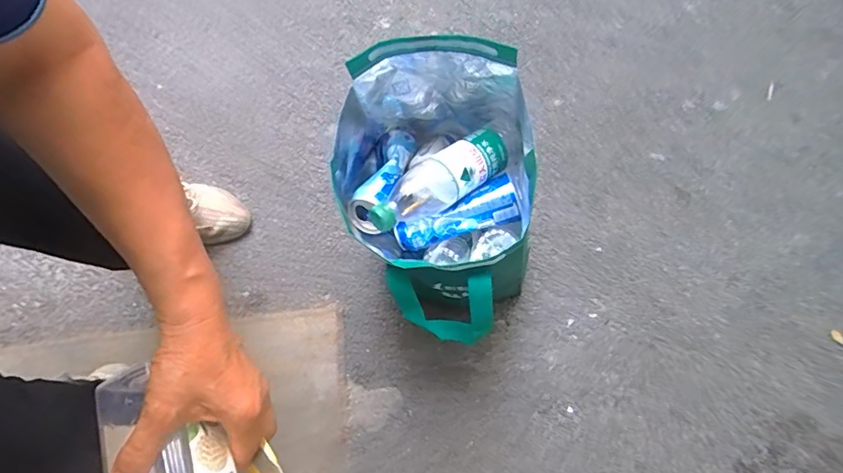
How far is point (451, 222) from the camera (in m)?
0.593
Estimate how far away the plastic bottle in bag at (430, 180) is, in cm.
61.1
